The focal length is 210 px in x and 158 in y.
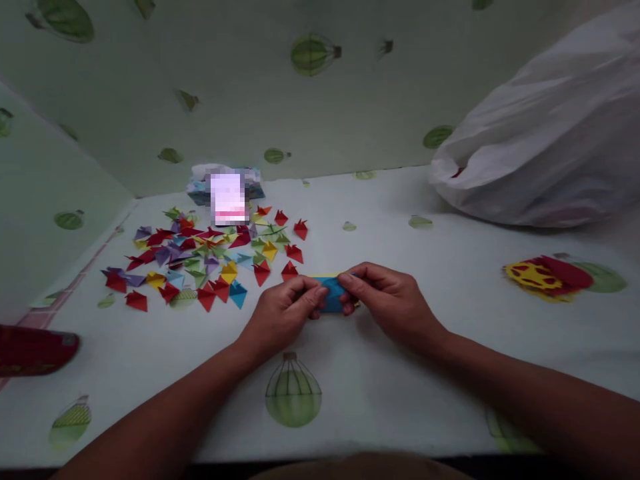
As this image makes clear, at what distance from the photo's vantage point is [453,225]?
0.427 m

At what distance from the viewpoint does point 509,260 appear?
36.7 cm

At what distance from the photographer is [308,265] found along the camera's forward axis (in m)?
0.354

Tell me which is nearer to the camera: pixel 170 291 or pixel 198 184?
pixel 170 291

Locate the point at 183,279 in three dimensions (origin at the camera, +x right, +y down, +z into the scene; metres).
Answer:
(-0.242, 0.093, 0.334)

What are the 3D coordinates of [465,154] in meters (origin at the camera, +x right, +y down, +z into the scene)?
(0.230, -0.181, 0.376)

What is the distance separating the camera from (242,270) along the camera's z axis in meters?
0.350

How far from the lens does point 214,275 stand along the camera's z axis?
34.0cm

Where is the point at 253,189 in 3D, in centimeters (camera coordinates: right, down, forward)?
(-15.7, -15.4, 47.0)

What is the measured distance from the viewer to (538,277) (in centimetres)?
33.9

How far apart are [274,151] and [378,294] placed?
0.487 metres

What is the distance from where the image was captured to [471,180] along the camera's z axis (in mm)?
369

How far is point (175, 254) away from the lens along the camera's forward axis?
0.363 metres

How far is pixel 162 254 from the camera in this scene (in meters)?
0.359

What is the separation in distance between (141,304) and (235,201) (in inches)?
12.10

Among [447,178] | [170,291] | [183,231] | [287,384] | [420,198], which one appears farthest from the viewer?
[420,198]

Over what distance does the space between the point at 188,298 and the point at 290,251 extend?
198mm

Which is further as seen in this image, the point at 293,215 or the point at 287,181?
the point at 287,181

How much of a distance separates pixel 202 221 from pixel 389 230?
0.407m

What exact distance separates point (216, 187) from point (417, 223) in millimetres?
429

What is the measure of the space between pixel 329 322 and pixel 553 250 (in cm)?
39.0

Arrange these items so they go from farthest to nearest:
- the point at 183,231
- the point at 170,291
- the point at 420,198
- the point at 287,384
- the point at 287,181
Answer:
1. the point at 287,181
2. the point at 420,198
3. the point at 183,231
4. the point at 170,291
5. the point at 287,384
